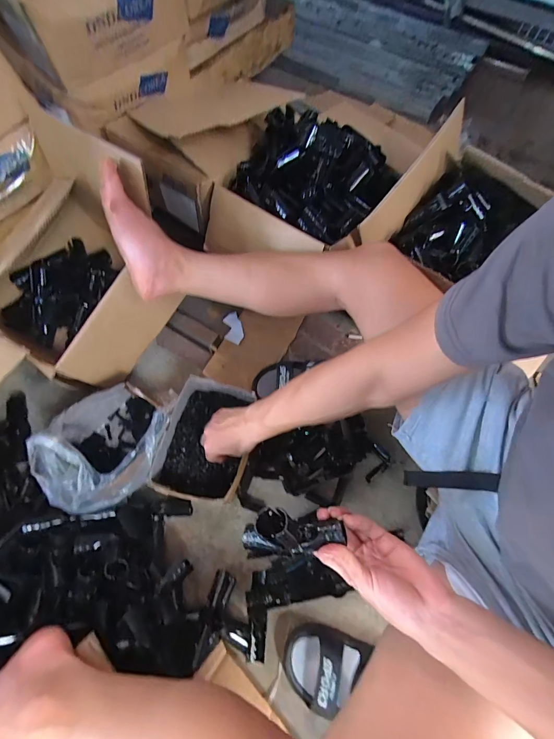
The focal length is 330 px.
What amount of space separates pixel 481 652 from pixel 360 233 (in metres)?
0.585

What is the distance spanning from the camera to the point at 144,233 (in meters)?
0.573

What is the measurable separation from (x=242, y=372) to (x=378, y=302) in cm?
36.0

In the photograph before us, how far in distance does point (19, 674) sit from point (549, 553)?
1.997 feet

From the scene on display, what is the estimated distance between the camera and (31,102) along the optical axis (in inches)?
22.59

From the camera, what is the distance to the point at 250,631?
0.543 meters

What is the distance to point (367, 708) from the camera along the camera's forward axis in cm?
34.6

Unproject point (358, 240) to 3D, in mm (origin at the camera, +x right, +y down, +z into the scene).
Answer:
(155, -246, 627)

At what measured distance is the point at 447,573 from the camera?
0.417 m

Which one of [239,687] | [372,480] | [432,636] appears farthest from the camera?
[372,480]

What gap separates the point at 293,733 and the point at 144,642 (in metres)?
0.267

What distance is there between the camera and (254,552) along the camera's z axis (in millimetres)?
412

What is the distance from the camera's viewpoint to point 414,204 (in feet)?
2.171

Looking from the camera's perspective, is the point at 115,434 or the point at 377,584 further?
the point at 115,434

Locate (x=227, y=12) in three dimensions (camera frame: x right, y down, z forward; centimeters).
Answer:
(-15.4, -111.2, 102.5)

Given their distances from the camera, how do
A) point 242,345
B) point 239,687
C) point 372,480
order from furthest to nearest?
1. point 242,345
2. point 372,480
3. point 239,687

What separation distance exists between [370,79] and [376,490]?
4.752 ft

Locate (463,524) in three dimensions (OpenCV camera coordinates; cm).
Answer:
(24.9, 20.7, 44.0)

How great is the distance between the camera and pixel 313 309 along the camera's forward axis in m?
0.589

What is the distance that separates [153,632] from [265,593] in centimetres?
18.3

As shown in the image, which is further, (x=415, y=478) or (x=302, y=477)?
(x=302, y=477)

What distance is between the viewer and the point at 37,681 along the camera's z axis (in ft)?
1.304
